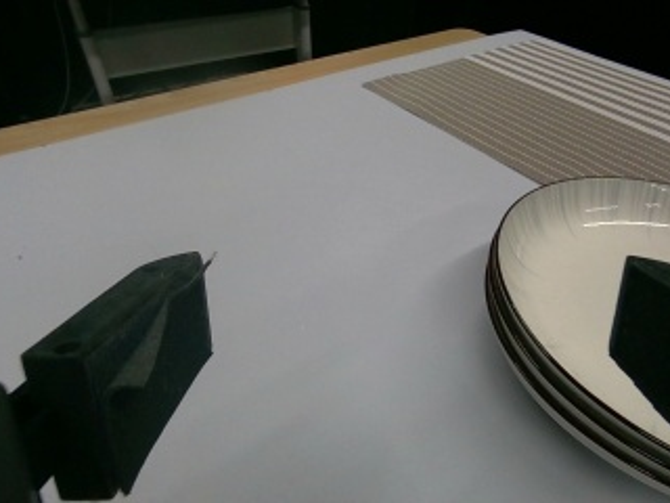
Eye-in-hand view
Operator: What is the distance between the camera and the plates at (x=604, y=242)?
Robot: It's about 25.7 cm away.
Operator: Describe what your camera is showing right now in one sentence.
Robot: Two dark gripper fingers are over a pale tabletop, with a stack of dark-rimmed, off-white dishes on the right and a striped mat behind it.
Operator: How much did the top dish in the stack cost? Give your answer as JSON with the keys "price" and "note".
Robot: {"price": null, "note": "The cost can't be told from the photo."}
Operator: Can you tell how much farther the camera is from the spot at pixel (x=331, y=95) than from the spot at pixel (x=421, y=248)?
Robot: 16.8 cm.
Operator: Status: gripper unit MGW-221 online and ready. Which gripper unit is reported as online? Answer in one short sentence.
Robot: The gripper unit online is MGW-221.
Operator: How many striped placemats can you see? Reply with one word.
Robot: One
